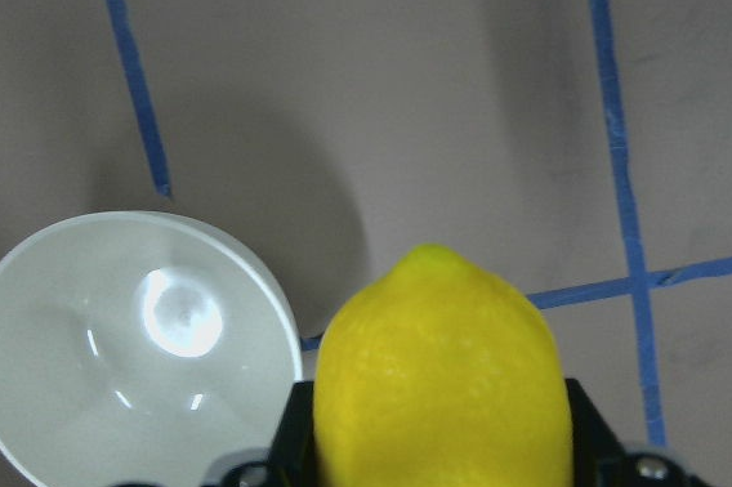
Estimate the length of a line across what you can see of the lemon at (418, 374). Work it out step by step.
Real size ≈ 5.7 cm
Opposite edges: (316, 374), (562, 374)
Apparent size = 562 − 316 = 246 px
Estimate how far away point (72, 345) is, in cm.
31.5
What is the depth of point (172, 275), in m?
0.331
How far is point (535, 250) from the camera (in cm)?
32.7
